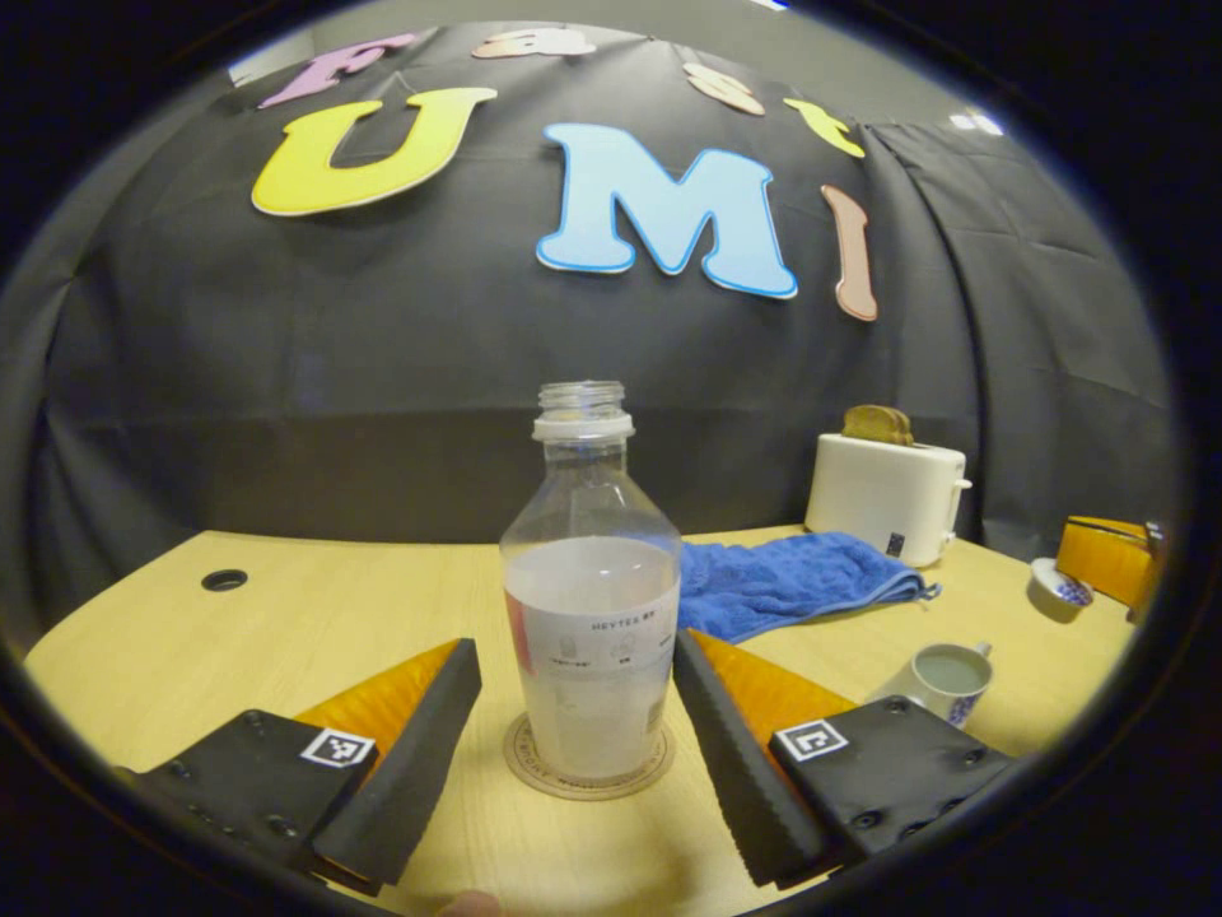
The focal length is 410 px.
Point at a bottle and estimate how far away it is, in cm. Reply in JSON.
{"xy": [591, 599], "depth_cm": 11.0}
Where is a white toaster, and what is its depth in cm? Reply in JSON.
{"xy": [887, 482], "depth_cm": 39.9}
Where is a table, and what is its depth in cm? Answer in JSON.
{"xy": [279, 624], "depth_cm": 26.5}
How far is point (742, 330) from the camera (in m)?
0.482
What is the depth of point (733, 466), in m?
0.514
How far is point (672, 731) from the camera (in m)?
0.187
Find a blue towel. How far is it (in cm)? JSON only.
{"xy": [782, 582], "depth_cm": 33.8}
